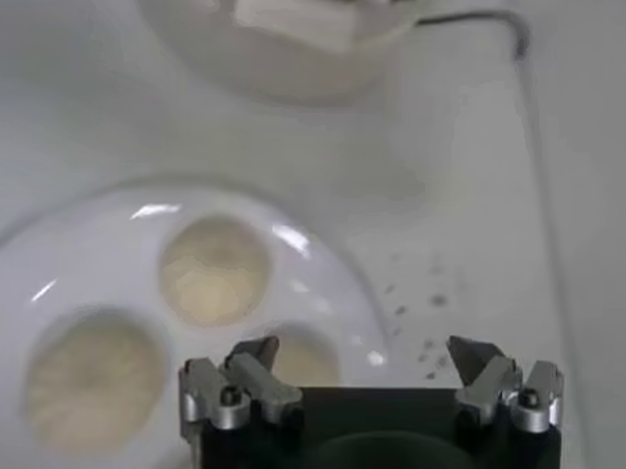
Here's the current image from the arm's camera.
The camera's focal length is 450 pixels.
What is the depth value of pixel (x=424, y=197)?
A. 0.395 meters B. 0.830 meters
A
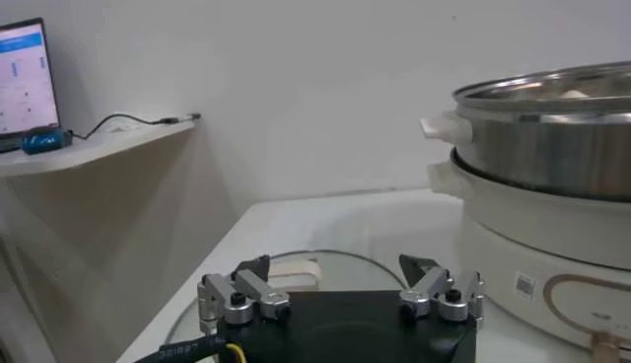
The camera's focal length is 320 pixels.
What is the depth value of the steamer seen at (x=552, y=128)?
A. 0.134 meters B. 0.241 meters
B
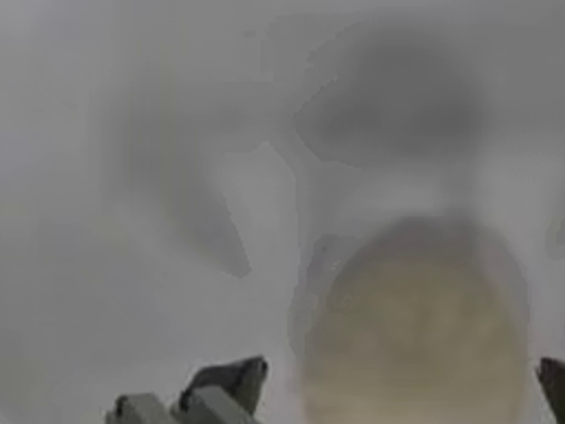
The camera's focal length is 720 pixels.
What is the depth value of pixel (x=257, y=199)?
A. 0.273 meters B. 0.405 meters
A
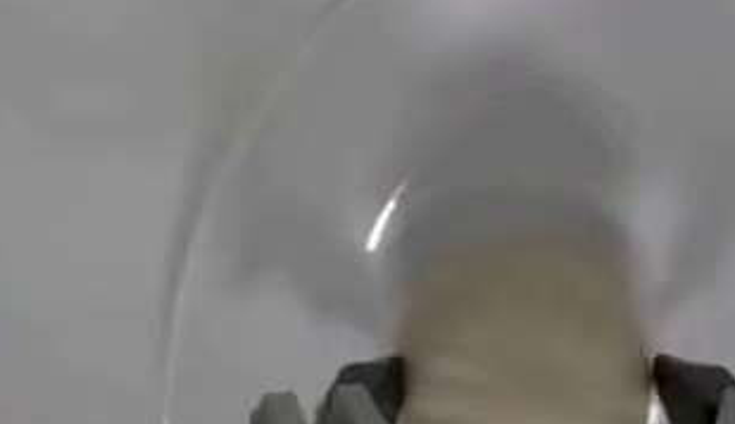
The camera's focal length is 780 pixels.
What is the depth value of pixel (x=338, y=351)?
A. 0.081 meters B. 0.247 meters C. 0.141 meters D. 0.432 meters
B
